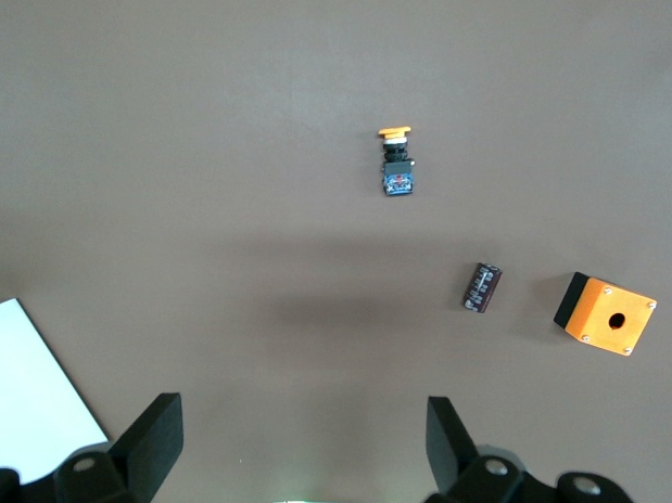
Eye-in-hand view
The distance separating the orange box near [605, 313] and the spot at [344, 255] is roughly 33 cm.
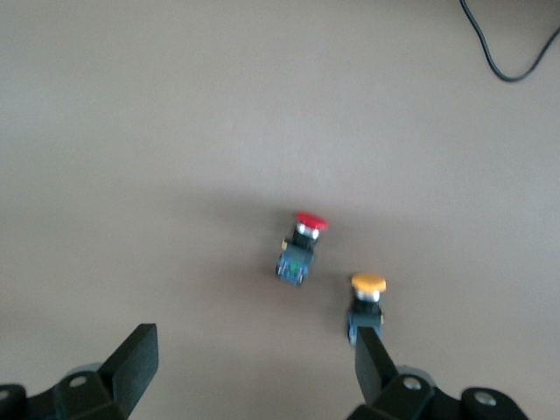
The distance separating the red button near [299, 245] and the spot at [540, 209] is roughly 28 cm.
